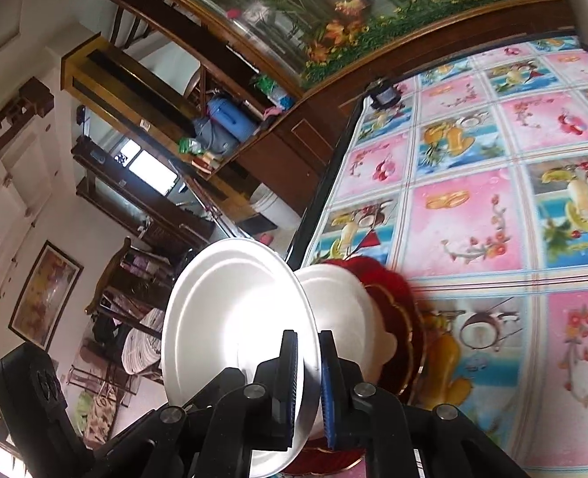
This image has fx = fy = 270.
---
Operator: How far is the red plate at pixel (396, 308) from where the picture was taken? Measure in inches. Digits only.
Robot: 7.6
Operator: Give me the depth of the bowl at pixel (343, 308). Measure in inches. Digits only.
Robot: 7.7
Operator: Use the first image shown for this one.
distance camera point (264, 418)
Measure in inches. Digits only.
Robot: 2.7
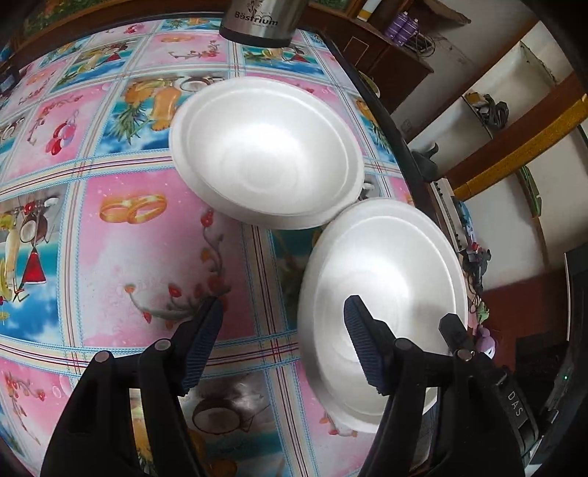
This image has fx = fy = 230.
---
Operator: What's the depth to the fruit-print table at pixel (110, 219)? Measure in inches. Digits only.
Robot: 5.0
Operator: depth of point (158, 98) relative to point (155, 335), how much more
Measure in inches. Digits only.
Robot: 2.1
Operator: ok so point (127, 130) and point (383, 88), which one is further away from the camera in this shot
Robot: point (383, 88)
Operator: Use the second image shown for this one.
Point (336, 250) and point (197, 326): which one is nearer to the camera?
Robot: point (197, 326)
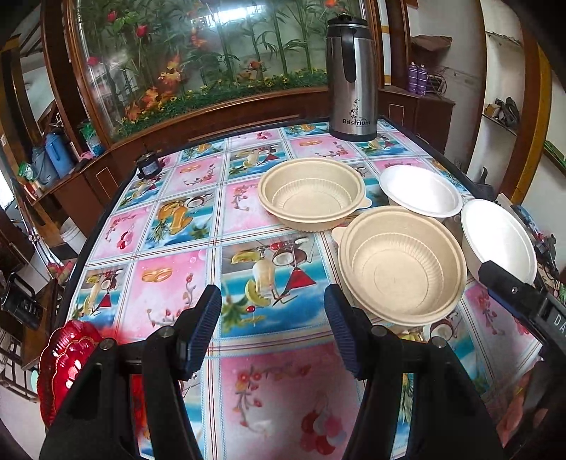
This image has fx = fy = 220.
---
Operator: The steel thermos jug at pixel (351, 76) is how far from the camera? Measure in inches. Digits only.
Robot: 13.2
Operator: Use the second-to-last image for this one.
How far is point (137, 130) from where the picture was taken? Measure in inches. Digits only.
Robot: 6.0
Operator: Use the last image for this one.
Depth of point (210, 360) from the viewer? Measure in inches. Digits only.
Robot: 7.4
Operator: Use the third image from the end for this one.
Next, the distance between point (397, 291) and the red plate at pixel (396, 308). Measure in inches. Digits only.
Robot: 0.6
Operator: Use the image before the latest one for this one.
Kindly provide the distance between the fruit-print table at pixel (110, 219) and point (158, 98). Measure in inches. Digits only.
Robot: 5.4
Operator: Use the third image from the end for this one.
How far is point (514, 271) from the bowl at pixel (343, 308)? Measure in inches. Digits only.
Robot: 5.8
